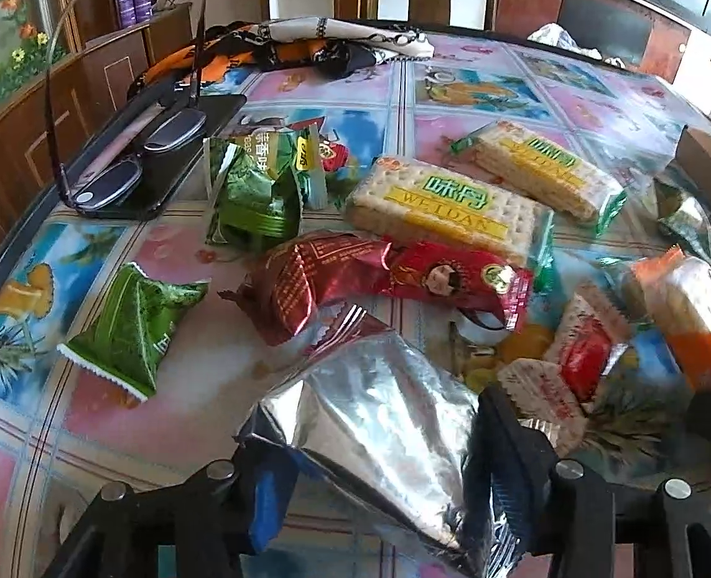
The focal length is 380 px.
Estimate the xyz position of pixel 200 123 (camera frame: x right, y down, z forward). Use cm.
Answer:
(-11.7, -12.2, 24.9)

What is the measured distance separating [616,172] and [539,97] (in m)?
0.137

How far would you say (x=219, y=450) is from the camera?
12.2 cm

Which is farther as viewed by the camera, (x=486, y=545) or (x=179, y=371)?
(x=179, y=371)

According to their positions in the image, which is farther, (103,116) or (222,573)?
(103,116)

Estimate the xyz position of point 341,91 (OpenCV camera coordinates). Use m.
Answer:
(-0.016, -0.176, 0.310)

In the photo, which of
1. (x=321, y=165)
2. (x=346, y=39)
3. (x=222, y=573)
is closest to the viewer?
(x=222, y=573)

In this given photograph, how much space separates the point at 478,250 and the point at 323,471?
11.7cm

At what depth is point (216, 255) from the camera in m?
0.183

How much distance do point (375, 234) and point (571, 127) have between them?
23.8cm

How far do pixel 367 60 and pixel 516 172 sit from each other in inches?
8.58

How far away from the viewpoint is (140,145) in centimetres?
23.6

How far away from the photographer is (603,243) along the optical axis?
0.613ft

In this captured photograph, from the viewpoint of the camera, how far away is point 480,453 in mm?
96

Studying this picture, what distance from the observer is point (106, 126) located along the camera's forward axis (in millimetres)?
279

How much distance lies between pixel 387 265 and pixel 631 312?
119 mm

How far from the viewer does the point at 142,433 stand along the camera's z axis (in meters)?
0.124

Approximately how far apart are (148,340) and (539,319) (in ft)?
0.536

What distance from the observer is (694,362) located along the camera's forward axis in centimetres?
9.8

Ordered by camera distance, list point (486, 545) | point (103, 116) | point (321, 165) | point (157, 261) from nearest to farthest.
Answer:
point (486, 545) → point (157, 261) → point (321, 165) → point (103, 116)

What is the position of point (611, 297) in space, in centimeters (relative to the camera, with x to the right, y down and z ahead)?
(12.4, 0.4, 15.7)

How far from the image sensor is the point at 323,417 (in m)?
0.093
